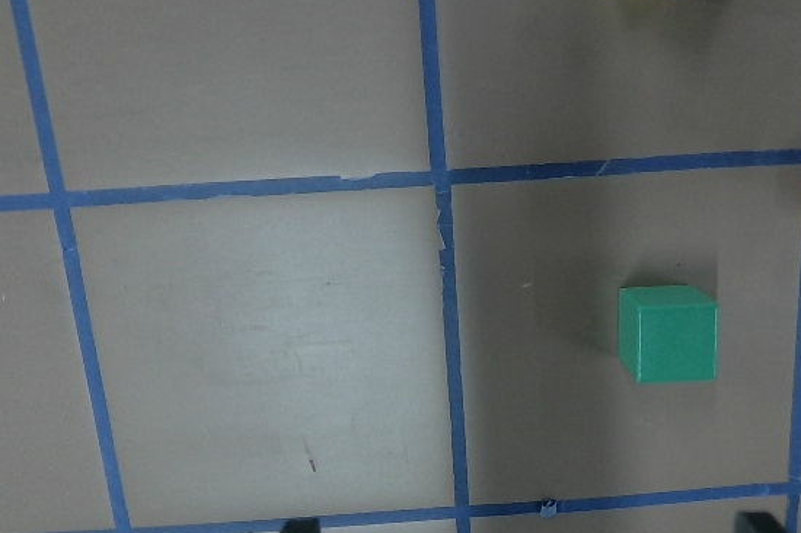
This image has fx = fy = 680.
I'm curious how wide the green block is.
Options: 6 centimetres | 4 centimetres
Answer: 6 centimetres
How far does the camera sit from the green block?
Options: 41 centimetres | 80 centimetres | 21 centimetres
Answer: 41 centimetres
